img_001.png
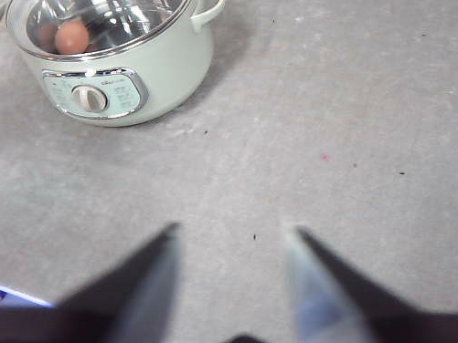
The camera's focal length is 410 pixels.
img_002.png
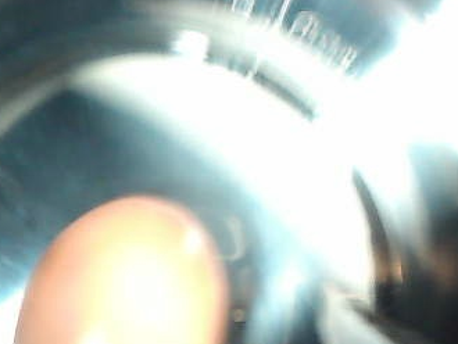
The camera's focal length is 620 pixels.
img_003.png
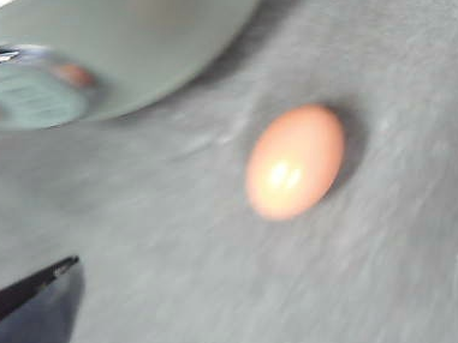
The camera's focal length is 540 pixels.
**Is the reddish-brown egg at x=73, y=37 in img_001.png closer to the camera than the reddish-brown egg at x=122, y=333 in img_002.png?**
no

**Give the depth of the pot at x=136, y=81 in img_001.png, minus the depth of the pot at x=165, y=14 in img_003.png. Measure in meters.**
0.236

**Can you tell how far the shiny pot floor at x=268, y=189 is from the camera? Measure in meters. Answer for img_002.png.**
0.174

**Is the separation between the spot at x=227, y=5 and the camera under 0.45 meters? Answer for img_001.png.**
no

